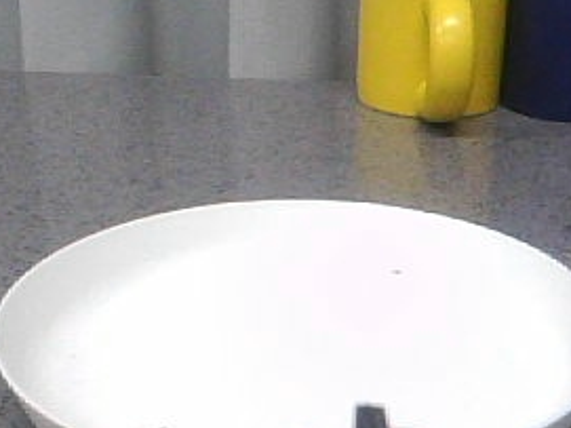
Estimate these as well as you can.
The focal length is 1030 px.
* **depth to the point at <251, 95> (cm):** 64.0
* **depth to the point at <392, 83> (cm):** 59.8
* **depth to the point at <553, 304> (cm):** 33.4
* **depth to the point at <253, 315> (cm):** 35.1
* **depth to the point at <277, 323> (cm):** 34.7
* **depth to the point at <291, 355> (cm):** 32.6
